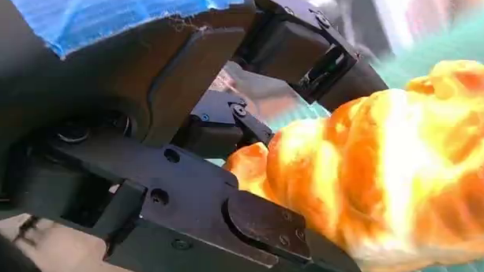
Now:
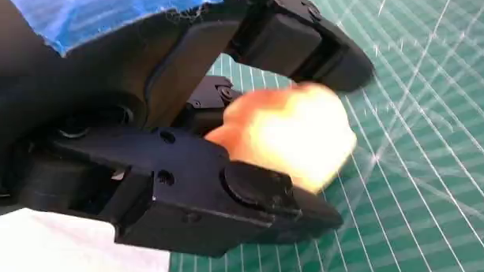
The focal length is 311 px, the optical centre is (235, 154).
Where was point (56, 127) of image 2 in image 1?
on the gripper
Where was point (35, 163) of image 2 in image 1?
on the gripper
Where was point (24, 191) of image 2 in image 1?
on the gripper
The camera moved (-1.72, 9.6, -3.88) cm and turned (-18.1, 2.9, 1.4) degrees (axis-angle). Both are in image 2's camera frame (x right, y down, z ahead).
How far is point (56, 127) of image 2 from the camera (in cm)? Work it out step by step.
In image 1: it moves with the camera, so can't triangulate
Depth ≈ 5.7 cm
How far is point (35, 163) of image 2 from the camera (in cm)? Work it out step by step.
In image 1: it moves with the camera, so can't triangulate
Depth ≈ 5.5 cm
